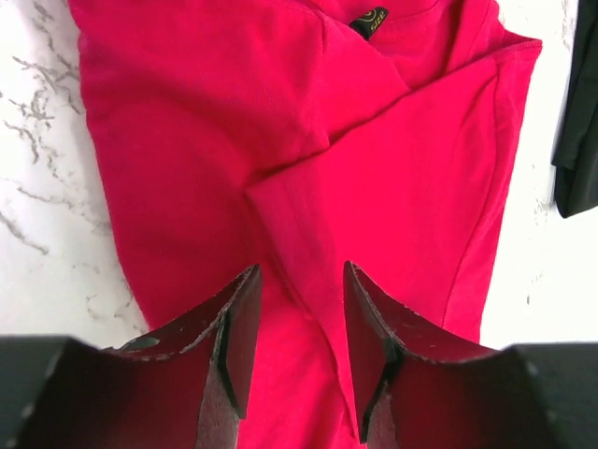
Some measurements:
1. Estimate how much forward motion is left before the fingertips draw level with the red cloth at [264, 136]. [mm] Answer in JSON.
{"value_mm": 26}
2. how far left or right do the fingers have to go to be in line with the red cloth at [264, 136]
[mm] Answer in JSON. Count left as positive.
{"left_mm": 12}
